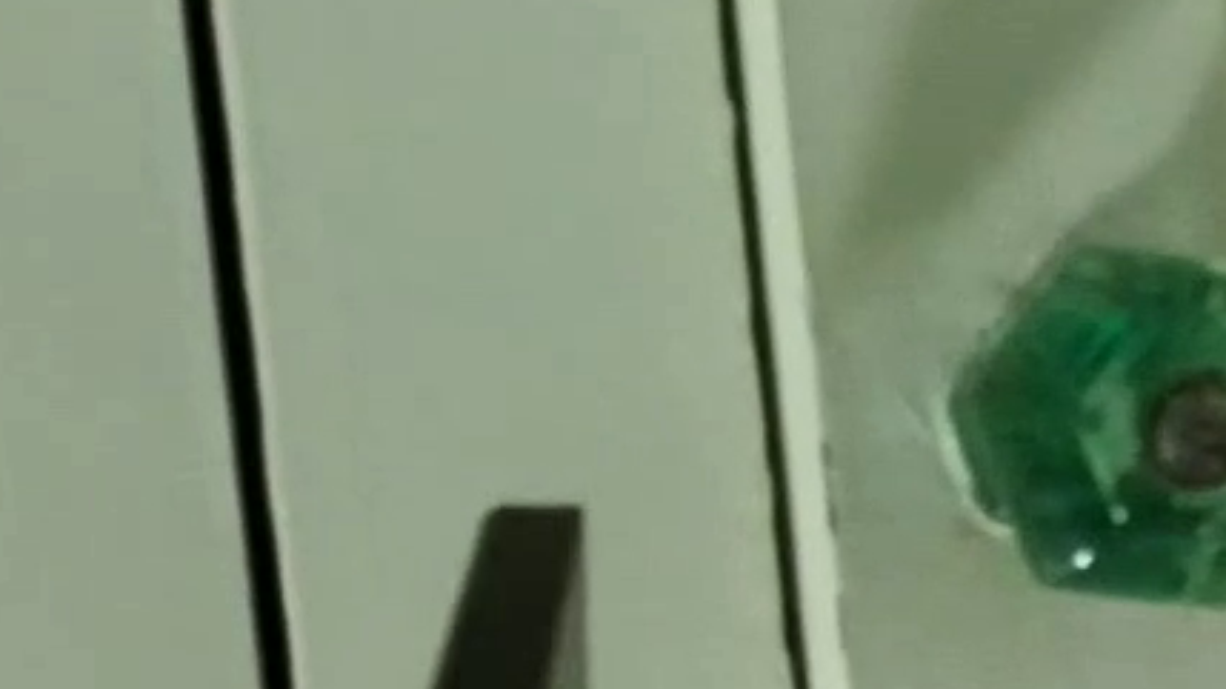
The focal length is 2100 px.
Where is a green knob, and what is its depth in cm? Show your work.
Location: (1135, 398)
Opposite edges: (1115, 595), (1163, 256)
Size in the image = sqrt((1163 - 1115)^2 + (595 - 256)^2) = 342 px
Real size: about 2.8 cm
Distance from the camera = focal length * real size / size in the image = 2100 * 2.8 / 342 = 17.2 cm
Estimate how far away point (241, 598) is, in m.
0.18
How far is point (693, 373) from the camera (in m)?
0.19
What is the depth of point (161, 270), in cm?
18.0
